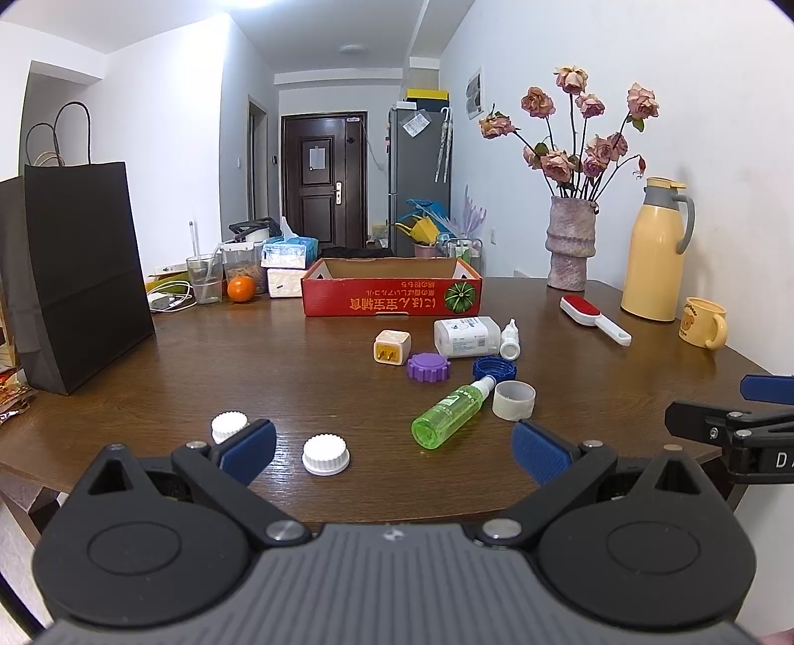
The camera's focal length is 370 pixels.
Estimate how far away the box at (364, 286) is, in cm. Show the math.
Real span ≈ 32.6 cm
Endpoints: (302, 286), (481, 288)
Span in the image = √((481 − 302)² + (288 − 286)²) = 179 px
Depth = focal length × real span ÷ span in the image = 370 × 32.6 ÷ 179 = 67.4 cm
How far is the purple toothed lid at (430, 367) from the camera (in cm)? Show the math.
Real span ≈ 5.2 cm
Endpoints: (407, 367), (449, 367)
Span in the image = 449 − 407 = 42 px
Depth = focal length × real span ÷ span in the image = 370 × 5.2 ÷ 42 = 45.8 cm
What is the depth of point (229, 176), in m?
2.854
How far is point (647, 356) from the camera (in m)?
0.508
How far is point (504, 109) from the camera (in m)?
1.798
